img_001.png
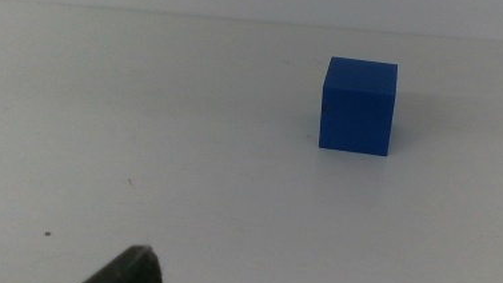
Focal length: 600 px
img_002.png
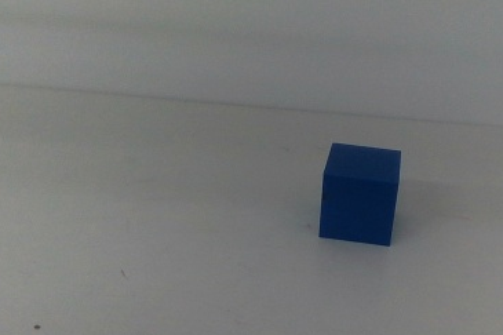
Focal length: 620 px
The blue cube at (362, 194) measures 5 cm across.
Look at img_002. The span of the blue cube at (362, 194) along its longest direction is 7 cm.
